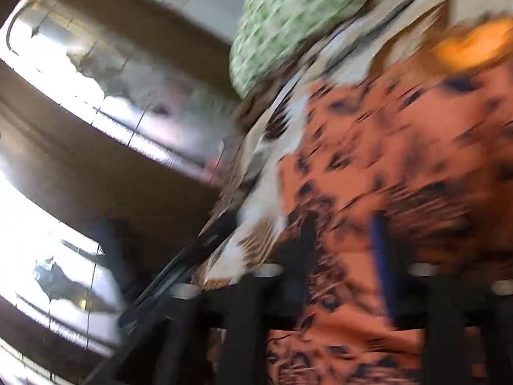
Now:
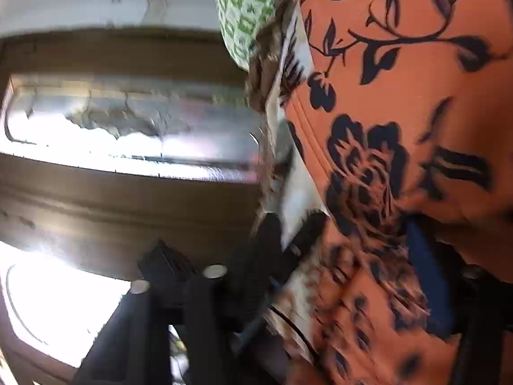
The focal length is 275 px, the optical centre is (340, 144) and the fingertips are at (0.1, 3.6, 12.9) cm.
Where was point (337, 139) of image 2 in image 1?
[304, 191]
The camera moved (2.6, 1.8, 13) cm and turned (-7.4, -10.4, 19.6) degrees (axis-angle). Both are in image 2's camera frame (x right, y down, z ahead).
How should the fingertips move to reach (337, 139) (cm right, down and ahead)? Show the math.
Match in image 1: (304, 191)
Lens distortion: small
Corrected for the turn = (304, 191) rotated by (7.4, 10.4, -19.6) degrees = (365, 156)
Shift in x = 365 - 337 = 28 px
Pixels from centre = 365 - 340 = 25 px
Depth = (focal length * move right - pixels from centre * move ahead) / shift = (275 * 2.6 - 25 * 13) / 28 = (715 - 325) / 28 = 390 / 28 = 13.9 cm
Right of the camera = (x - centre x) * depth / focal length = (337 - 340) * 13.9 / 275 = -0.2 cm
Down from the camera = (y - centre y) * depth / focal length = (139 - 144) * 13.9 / 275 = -0.3 cm
Offset = (right, down, depth) - fingertips = (-0.2, -0.3, 13.9) - (0.1, 3.6, 12.9) = (-0.3, -3.9, 1.0) cm
Is that point where the fingertips would close? no
